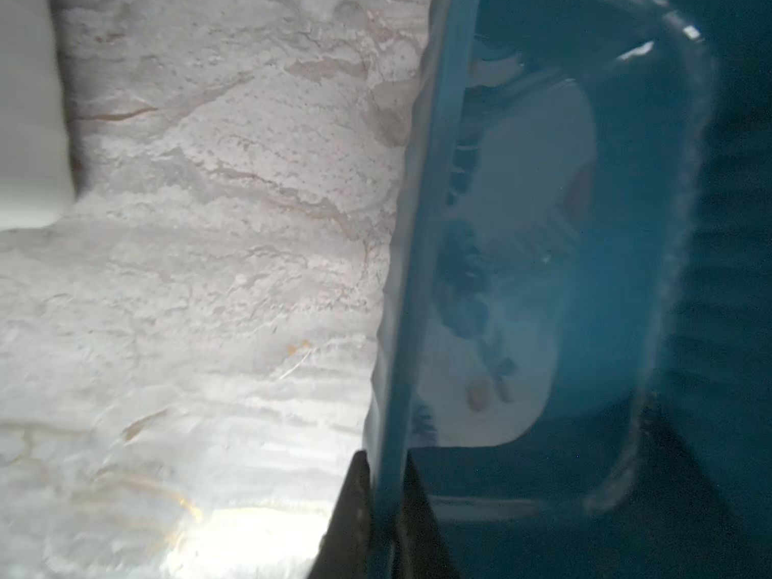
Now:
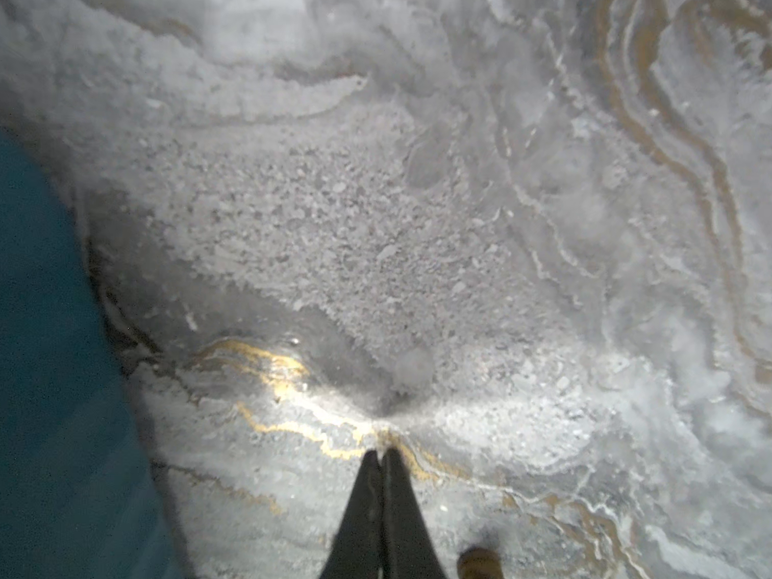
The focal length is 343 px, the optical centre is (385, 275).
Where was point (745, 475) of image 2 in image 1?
out of view
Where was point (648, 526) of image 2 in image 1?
out of view
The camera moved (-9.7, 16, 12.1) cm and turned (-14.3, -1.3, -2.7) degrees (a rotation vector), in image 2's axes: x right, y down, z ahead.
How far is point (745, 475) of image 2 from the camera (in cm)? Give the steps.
In image 1: out of view, so can't triangulate
Depth: about 11.9 cm
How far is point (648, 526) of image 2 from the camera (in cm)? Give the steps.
In image 1: out of view, so can't triangulate
Depth: about 12.5 cm
